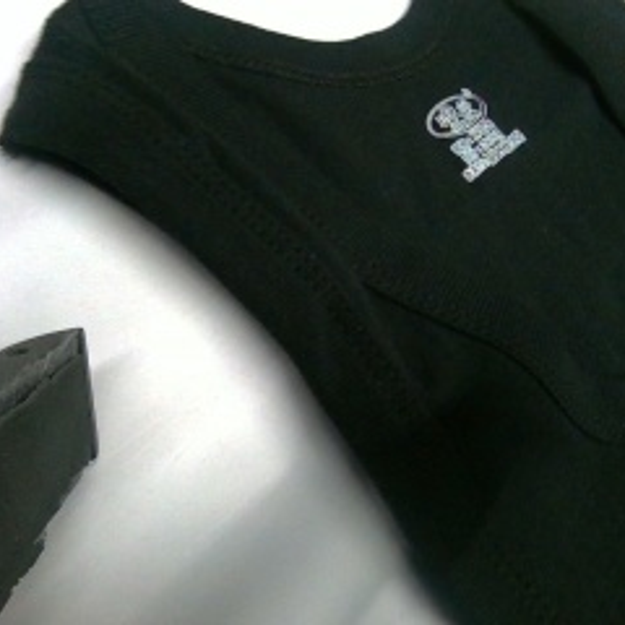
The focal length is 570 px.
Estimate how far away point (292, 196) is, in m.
0.126
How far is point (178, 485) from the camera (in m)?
0.101
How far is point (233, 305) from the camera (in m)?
0.117
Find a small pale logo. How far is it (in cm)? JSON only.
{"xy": [470, 134], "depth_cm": 15.6}
